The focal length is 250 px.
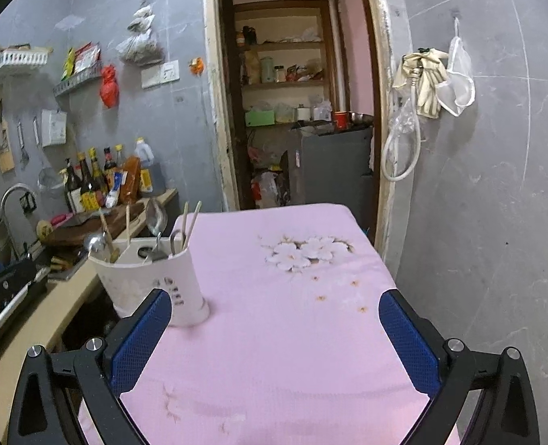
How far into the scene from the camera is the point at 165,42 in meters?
0.728

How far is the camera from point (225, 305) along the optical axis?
0.388m

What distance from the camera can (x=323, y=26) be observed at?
5.382ft

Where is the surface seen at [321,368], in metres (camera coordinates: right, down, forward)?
(0.059, 0.182, 0.268)

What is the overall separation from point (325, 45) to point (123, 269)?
2.254 meters

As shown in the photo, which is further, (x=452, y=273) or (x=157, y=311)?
(x=452, y=273)

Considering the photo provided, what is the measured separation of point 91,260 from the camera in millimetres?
308

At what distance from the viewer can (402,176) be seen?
35.98 inches

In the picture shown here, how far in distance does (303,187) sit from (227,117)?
650 mm

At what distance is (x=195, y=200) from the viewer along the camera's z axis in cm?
103.6

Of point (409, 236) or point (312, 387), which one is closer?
point (312, 387)

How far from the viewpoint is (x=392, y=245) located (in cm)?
115.1

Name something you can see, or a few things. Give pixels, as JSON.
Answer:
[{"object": "basket", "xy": [150, 287]}]

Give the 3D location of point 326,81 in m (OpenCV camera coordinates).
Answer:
(0.477, -1.278, 1.954)

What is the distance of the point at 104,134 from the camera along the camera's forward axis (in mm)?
874

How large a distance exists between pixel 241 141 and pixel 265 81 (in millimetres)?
701

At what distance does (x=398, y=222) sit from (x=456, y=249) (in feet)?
1.321

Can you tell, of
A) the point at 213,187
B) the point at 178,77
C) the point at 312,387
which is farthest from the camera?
the point at 213,187
